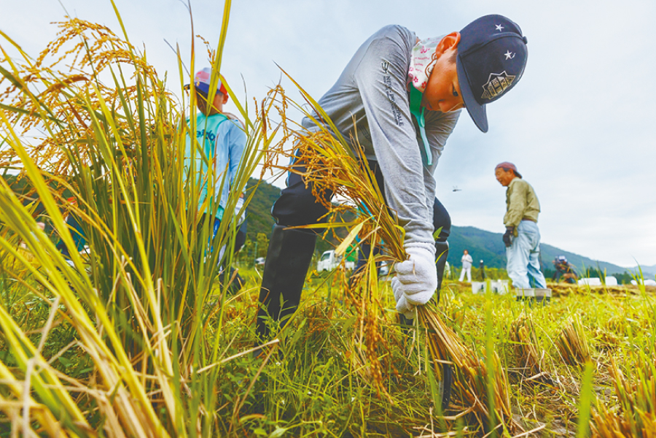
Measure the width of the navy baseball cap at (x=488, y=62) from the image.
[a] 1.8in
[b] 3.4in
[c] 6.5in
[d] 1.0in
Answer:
c
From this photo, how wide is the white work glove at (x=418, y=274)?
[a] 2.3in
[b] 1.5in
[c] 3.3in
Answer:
c
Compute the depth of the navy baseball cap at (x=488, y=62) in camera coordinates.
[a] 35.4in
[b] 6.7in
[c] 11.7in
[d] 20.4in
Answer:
a
